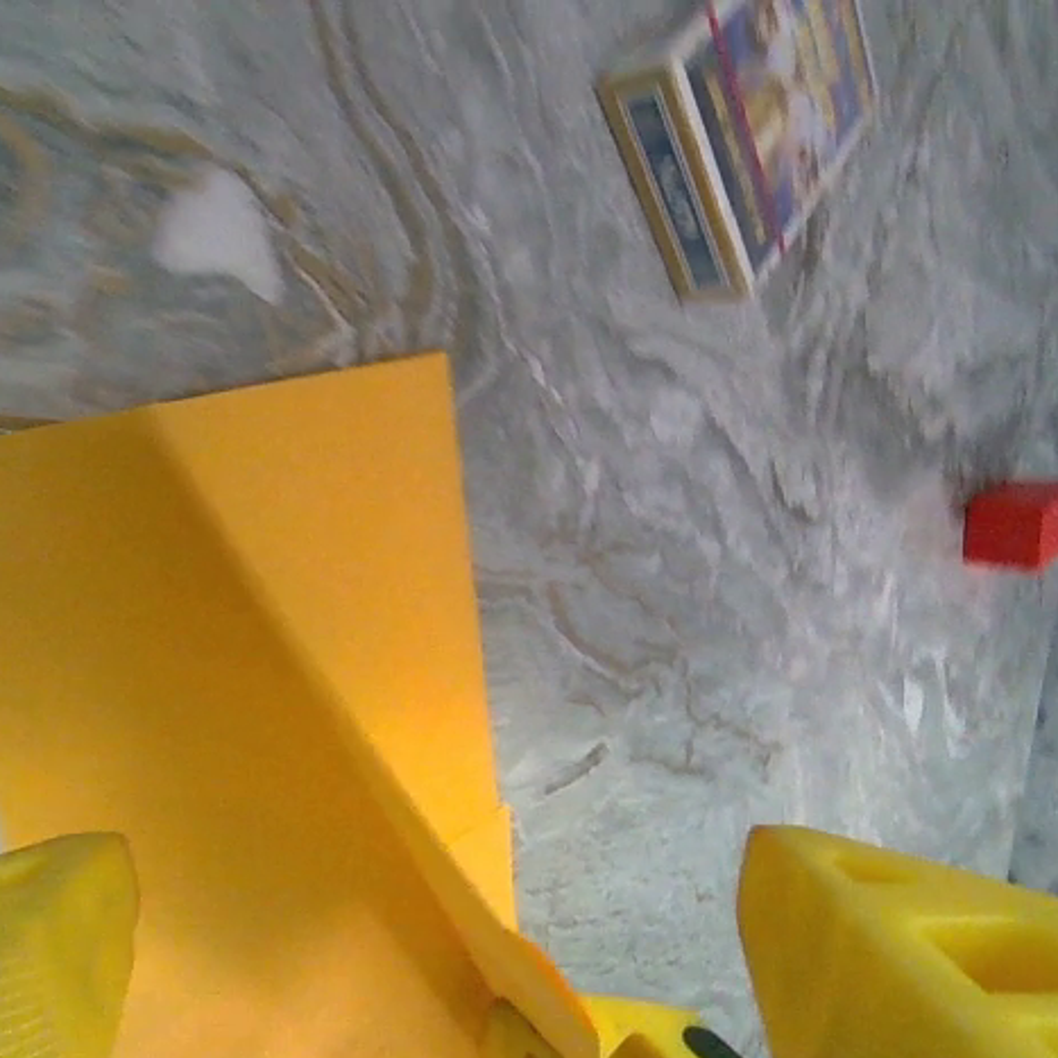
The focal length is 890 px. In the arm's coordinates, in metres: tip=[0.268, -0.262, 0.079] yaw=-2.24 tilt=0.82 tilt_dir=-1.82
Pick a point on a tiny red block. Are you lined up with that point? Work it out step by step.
Tiny red block: at (1020, 522)
Going straight down, the gripper lands at: (151, 730)
Offset right in the image ≈ 0.386 m
Offset up in the image ≈ 0.002 m
Image right, in the arm's axes = (cos(yaw), sin(yaw)) = (cos(-2.24), sin(-2.24)) = (-0.620, -0.784)
Image up, in the arm's axes = (-sin(yaw), cos(yaw)) = (0.784, -0.620)
Move = offset right × image right + offset up × image up = 0.386 × (-0.620, -0.784) + 0.002 × (0.784, -0.620) = (-0.238, -0.304) m
Target = tip + move = (0.268, -0.262) + (-0.238, -0.304) = (0.030, -0.566) m
Distance to move = √((-0.238)² + (-0.304)²) = 0.386 m
Lined up (within 0.02 m)? 0.386 ≥ 0.02, so no
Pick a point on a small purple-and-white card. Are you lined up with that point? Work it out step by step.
Small purple-and-white card: at (751, 125)
Going straight down, the gripper lands at: (151, 730)
Offset right in the image ≈ 0.140 m
Offset up in the image ≈ 0.113 m
Image right, in the arm's axes = (cos(yaw), sin(yaw)) = (cos(-2.24), sin(-2.24)) = (-0.620, -0.784)
Image up, in the arm's axes = (-sin(yaw), cos(yaw)) = (0.784, -0.620)
Move = offset right × image right + offset up × image up = 0.140 × (-0.620, -0.784) + 0.113 × (0.784, -0.620) = (0.002, -0.180) m
Target = tip + move = (0.268, -0.262) + (0.002, -0.180) = (0.270, -0.442) m
Distance to move = √(0.002² + (-0.180)²) = 0.180 m
Lined up (within 0.02 m)? 0.180 ≥ 0.02, so no
